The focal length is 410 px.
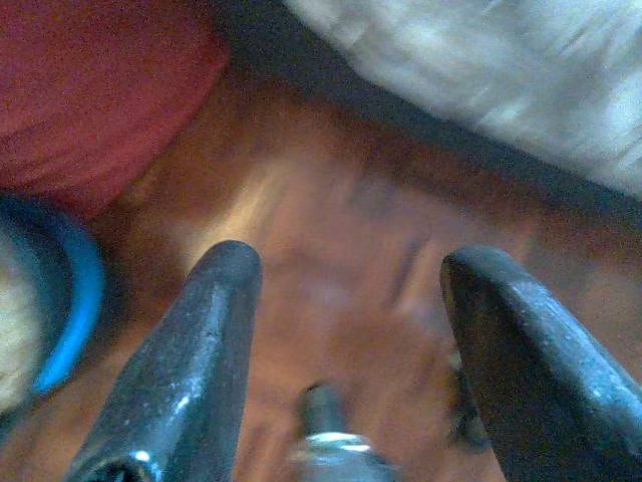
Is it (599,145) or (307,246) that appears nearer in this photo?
(599,145)

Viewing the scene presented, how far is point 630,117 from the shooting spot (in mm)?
359

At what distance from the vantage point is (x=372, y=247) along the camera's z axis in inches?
25.97

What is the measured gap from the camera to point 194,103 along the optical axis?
0.619 meters

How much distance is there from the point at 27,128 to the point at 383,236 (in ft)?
1.592

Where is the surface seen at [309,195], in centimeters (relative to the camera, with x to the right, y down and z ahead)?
(-1.6, -8.0, 66.3)

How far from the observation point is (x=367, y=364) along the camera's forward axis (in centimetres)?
64.7

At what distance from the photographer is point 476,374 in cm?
8.4

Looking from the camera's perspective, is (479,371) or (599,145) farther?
(599,145)

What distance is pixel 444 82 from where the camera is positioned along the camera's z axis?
0.410m

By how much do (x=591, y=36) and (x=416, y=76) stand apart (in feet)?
0.509

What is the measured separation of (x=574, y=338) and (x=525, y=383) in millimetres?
11

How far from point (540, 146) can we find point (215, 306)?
1.639ft

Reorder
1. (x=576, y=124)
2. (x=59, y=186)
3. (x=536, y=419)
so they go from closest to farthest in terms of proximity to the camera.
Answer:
(x=536, y=419)
(x=576, y=124)
(x=59, y=186)

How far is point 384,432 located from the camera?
0.639 metres

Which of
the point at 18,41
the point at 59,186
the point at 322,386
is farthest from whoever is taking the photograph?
the point at 322,386

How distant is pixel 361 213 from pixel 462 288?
576 mm

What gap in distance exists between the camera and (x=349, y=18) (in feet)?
1.234

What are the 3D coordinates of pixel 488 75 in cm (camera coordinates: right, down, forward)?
(16.0, -16.0, 38.0)

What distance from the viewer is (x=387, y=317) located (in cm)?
65.3

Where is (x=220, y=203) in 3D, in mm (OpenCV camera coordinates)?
(-161, -67, 660)

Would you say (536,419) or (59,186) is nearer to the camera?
(536,419)
